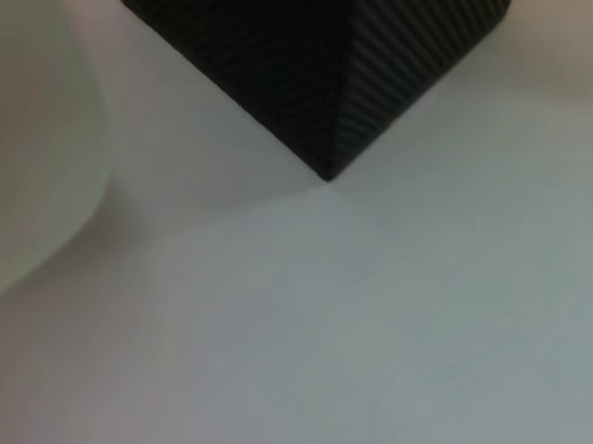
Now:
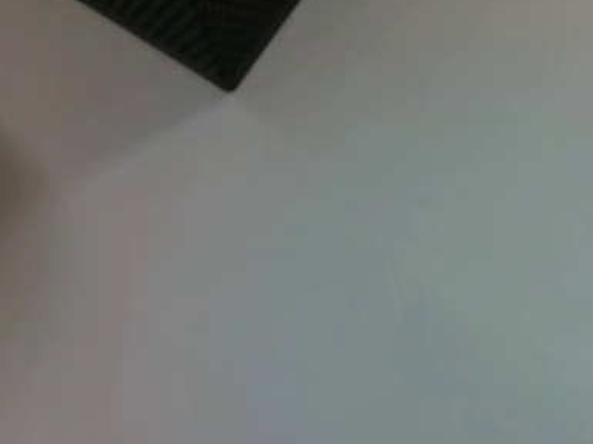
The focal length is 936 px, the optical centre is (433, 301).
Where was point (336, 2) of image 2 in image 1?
[434, 120]
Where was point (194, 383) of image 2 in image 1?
[254, 443]
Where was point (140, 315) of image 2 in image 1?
[214, 371]
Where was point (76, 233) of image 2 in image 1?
[167, 285]
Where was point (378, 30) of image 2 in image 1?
[467, 151]
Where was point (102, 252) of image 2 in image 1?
[188, 306]
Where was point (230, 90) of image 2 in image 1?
[328, 180]
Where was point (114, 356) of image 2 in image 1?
[183, 405]
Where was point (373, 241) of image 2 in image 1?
[437, 339]
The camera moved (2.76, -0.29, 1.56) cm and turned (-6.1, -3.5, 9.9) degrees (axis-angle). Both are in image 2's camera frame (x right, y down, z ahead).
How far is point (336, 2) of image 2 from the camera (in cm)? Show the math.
Match in image 1: (434, 120)
Lens distortion: small
Corrected for the turn = (434, 120) rotated by (6.1, 3.5, -9.9) degrees = (451, 12)
Disparity in x = 451 − 336 = 115 px
Pixels from centre = 451 − 433 = 18 px
Depth = (focal length × move right − pixels from centre × move ahead) / disparity = (936 × 2.76 − 18 × 1.56) / 115 = (2583.36 − 28.08) / 115 = 2555.28 / 115 = 22.2 cm
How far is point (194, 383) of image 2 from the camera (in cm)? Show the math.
Match in image 1: (254, 443)
Lens distortion: small
Corrected for the turn = (254, 443) rotated by (6.1, 3.5, -9.9) degrees = (332, 365)
Disparity in x = 332 − 194 = 138 px
Pixels from centre = 332 − 433 = -101 px
Depth = (focal length × move right − pixels from centre × move ahead) / disparity = (936 × 2.76 − (-101) × 1.56) / 138 = (2583.36 − (-157.56)) / 138 = 2740.92 / 138 = 19.9 cm
